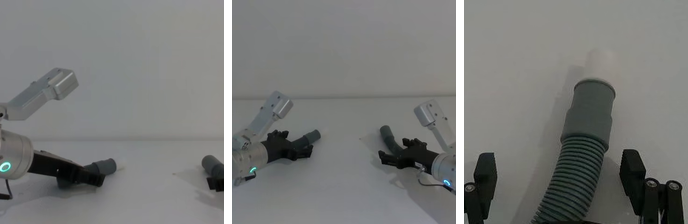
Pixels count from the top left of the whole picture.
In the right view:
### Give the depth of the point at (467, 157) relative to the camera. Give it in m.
~0.179 metres

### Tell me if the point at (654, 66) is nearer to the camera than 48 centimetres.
yep

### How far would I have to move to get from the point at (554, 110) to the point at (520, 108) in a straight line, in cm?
~2.3 centimetres

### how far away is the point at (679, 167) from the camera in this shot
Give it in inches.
~6.9 inches

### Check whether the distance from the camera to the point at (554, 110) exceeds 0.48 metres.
nope

